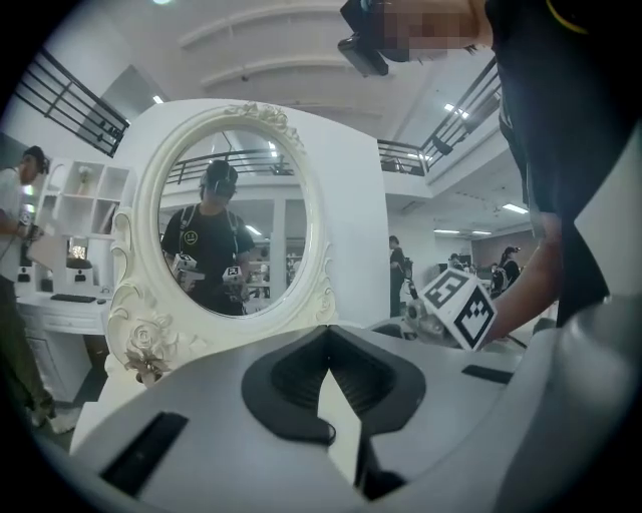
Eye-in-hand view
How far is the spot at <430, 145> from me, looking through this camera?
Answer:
Somewhere near 239.9 centimetres.
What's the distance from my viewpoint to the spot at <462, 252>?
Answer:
366.1 centimetres or so.
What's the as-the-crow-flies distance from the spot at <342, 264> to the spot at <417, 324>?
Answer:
roughly 70.1 centimetres
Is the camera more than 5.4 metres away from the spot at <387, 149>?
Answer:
No
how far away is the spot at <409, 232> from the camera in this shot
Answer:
It's about 354.4 centimetres away.
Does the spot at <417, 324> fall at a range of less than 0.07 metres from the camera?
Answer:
No
